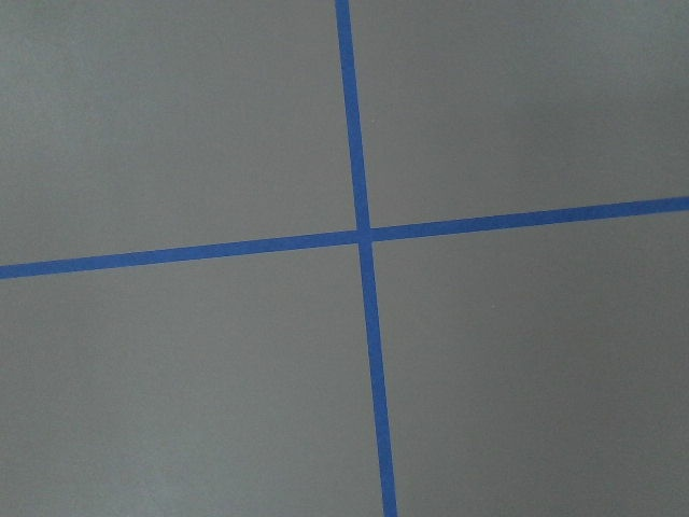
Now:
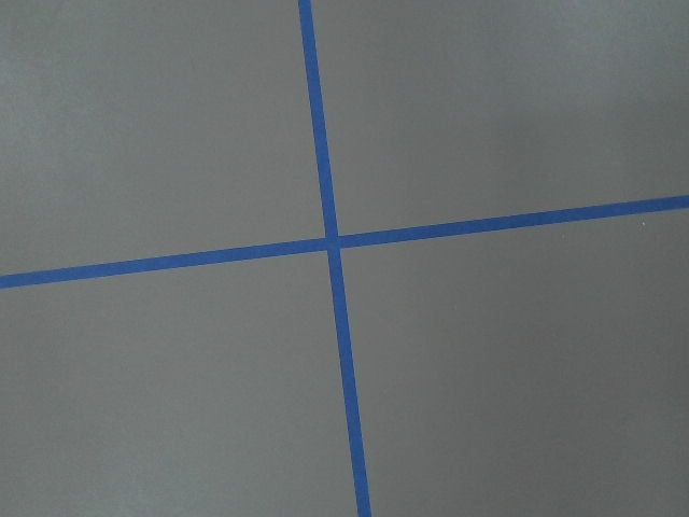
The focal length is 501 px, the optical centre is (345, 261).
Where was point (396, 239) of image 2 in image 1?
[431, 233]
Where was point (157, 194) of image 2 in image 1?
[183, 182]
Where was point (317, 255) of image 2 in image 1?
[347, 248]
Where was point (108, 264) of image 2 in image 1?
[132, 253]
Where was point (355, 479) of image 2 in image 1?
[383, 480]
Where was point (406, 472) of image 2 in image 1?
[435, 474]
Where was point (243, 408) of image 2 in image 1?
[269, 404]
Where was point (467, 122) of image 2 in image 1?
[511, 109]
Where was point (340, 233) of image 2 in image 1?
[372, 225]
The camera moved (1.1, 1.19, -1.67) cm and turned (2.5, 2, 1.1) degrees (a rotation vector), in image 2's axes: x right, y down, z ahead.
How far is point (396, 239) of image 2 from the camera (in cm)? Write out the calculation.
In image 1: (431, 233)
Lens distortion: small
With the camera's turn undone = (431, 233) rotated by (-2.5, -2, -1.1) degrees = (413, 254)
Parallax in x = 413 - 396 = 17 px
Pixels from centre = 413 - 345 = 68 px
Depth = (focal length * move right - pixels from centre * move ahead) / parallax = (501 * 1.1 - 68 * (-1.67)) / 17 = (551.1 - (-113.56)) / 17 = 664.66 / 17 = 39.1 cm
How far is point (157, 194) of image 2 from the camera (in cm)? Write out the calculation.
In image 1: (183, 182)
Lens distortion: small
With the camera's turn undone = (183, 182) rotated by (-2.5, -2, -1.1) degrees = (163, 207)
Parallax in y = 207 - 194 = 13 px
Pixels from centre = 207 - 261 = -54 px
Depth = (focal length * move down - pixels from centre * move ahead) / parallax = (501 * 1.19 - (-54) * (-1.67)) / 13 = (596.19 - 90.18) / 13 = 506.01 / 13 = 38.9 cm
